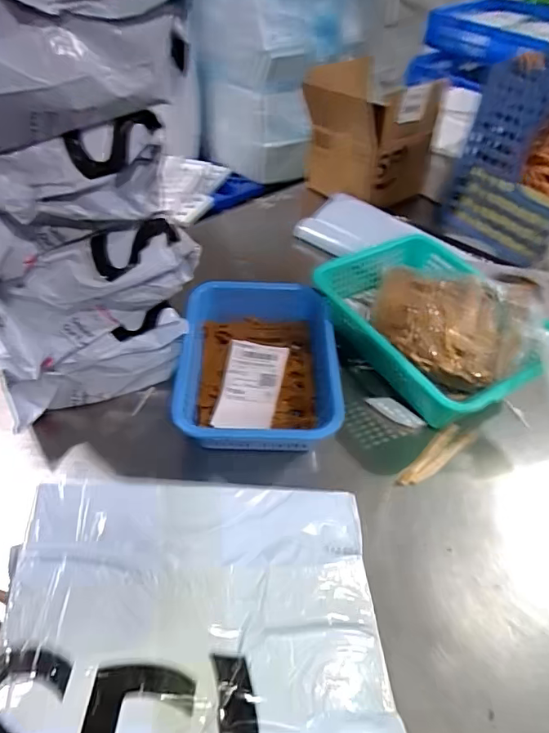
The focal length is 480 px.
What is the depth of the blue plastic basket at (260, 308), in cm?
75.6
